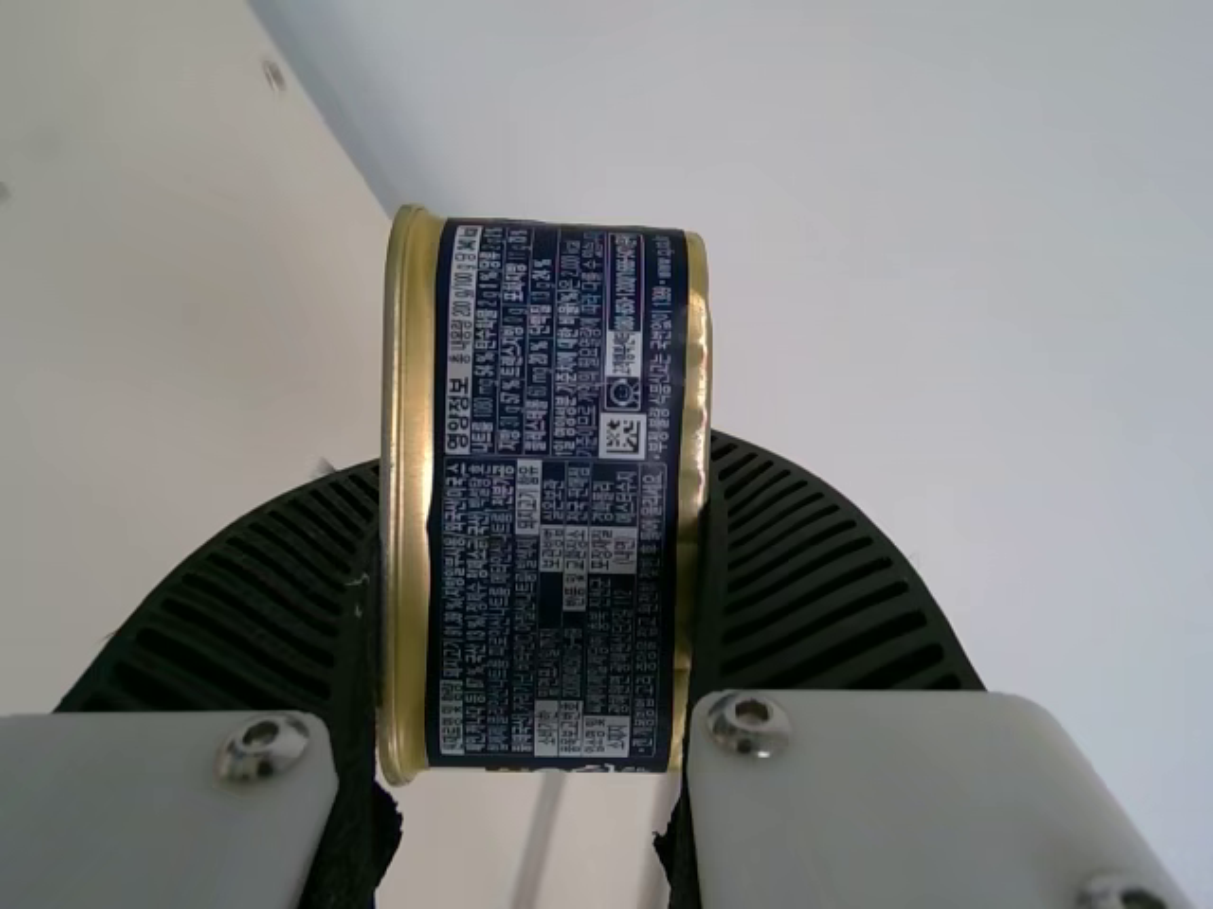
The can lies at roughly 105 mm from the camera.
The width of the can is 46 mm.
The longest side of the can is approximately 79 mm.
